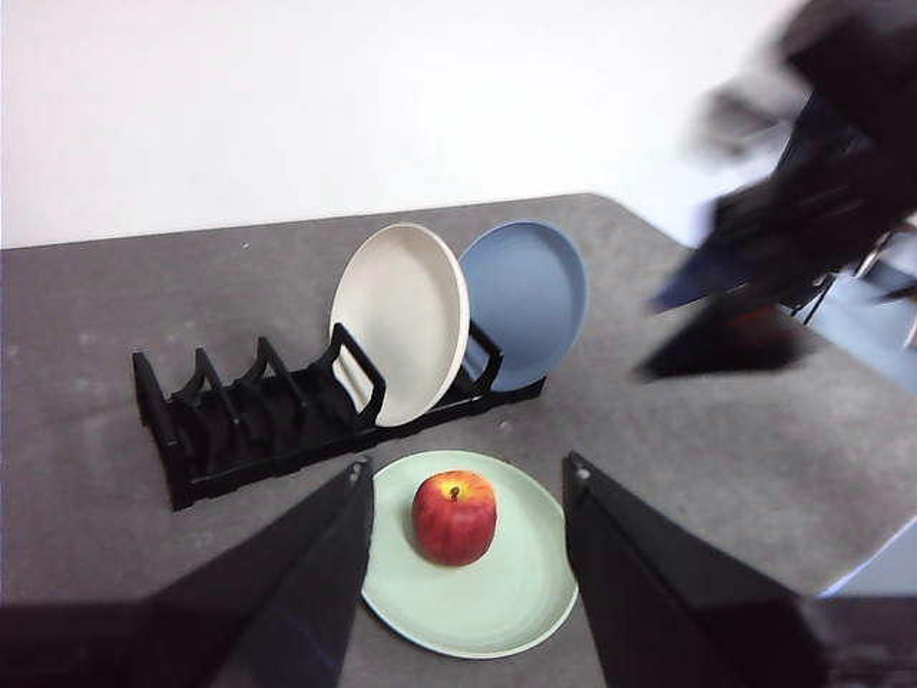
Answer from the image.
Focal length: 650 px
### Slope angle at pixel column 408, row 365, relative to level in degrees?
62 deg.

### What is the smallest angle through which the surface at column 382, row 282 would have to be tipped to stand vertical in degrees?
23 deg.

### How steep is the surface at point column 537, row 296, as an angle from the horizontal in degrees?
63 deg.

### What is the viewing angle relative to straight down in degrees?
53 deg.

